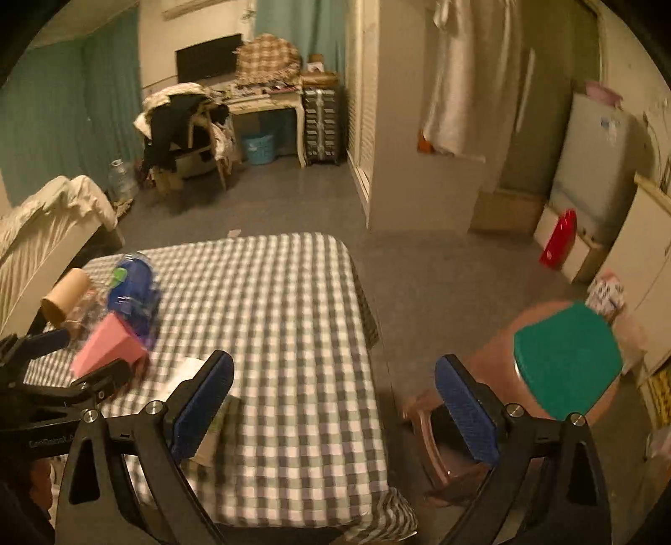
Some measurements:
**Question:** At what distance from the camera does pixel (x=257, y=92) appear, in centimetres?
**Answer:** 174.8 centimetres

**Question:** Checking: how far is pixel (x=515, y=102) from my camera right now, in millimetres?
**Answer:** 829 millimetres

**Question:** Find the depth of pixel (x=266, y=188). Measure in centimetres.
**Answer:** 187.2 centimetres

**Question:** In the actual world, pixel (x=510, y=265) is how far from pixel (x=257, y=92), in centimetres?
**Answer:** 234.5 centimetres

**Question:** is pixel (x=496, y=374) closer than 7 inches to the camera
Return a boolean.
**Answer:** False

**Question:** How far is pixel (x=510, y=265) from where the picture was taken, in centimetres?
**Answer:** 119.9 centimetres

